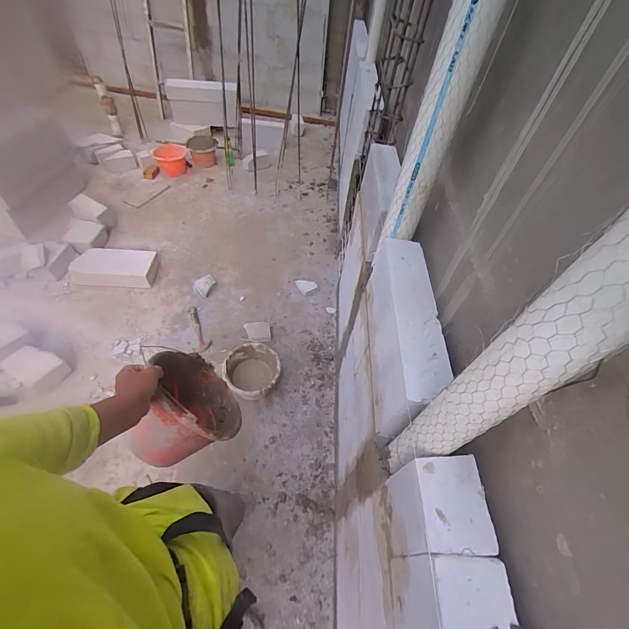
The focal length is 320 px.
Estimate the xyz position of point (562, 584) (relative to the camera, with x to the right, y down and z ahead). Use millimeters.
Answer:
(304, 330, 394)

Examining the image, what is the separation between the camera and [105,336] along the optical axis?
1675mm

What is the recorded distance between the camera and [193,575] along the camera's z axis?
365 millimetres

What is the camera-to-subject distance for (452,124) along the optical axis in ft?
2.257

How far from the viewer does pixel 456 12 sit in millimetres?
575

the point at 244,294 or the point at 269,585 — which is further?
the point at 244,294

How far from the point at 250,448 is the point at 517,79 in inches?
55.17

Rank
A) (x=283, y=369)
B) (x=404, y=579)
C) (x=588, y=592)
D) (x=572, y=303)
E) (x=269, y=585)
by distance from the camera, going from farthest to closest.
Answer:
(x=283, y=369) > (x=269, y=585) > (x=404, y=579) > (x=588, y=592) > (x=572, y=303)

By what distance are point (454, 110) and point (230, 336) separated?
4.548ft

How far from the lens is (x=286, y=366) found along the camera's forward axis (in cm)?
162.7

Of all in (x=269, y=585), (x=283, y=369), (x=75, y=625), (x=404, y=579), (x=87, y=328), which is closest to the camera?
(x=75, y=625)

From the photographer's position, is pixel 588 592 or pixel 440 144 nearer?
pixel 588 592

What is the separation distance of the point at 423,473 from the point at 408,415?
0.420ft

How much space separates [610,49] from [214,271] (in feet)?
5.926

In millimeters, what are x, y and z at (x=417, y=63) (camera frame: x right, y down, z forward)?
(368, -897, 1150)

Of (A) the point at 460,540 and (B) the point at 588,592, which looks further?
(A) the point at 460,540

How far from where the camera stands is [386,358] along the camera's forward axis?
74.4cm

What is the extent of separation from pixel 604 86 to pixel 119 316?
2023 mm

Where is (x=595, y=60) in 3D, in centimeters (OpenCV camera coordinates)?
(37.2, -33.6, 42.6)

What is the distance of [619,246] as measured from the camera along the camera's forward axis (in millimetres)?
243

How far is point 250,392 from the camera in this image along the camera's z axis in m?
1.340

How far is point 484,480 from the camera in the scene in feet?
1.676

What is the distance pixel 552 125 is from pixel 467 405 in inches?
17.48
